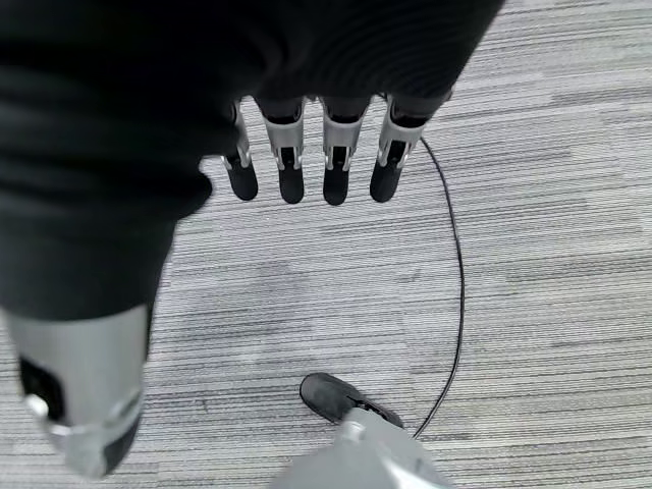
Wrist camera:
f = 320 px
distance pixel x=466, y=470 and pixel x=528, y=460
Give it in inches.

4.0 in

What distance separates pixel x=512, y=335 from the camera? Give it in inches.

22.6 in

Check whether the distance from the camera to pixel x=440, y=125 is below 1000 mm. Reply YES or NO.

YES

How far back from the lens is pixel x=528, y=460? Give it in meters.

0.530 m

